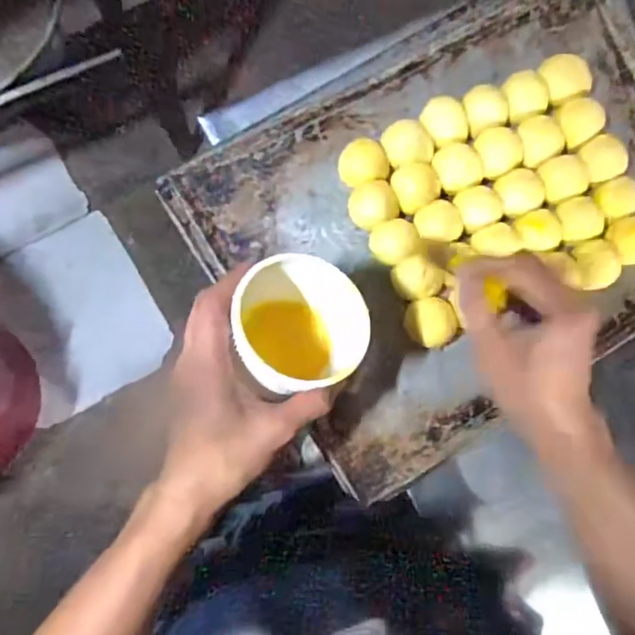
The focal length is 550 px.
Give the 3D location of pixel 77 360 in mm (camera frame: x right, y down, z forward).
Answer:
(-567, 108, 1422)

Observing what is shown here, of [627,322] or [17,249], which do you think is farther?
[17,249]

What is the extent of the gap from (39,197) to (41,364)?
39.8cm

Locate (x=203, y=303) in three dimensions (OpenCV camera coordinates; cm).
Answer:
(-7.0, -0.8, 36.6)

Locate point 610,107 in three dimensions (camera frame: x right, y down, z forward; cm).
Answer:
(29.3, -20.9, 52.6)

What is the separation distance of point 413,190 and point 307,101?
0.419 feet

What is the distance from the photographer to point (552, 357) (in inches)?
13.32

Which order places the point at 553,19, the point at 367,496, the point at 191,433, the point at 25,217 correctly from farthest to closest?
the point at 25,217 > the point at 553,19 > the point at 367,496 > the point at 191,433

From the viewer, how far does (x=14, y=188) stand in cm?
138.8

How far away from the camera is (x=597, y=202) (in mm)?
494

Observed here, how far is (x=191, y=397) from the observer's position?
1.173 feet

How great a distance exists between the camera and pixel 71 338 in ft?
4.638

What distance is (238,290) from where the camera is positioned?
0.363m

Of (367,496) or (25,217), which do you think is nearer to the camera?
(367,496)

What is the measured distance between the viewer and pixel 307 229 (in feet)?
1.661

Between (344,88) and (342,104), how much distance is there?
1.6 cm

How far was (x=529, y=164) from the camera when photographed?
0.502 meters

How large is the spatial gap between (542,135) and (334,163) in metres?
0.196

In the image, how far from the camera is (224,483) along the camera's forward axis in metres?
0.360

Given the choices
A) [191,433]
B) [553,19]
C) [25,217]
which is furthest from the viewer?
[25,217]

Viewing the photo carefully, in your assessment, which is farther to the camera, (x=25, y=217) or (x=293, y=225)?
(x=25, y=217)

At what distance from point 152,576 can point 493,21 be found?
1.761 ft

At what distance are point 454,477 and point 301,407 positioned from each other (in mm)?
234
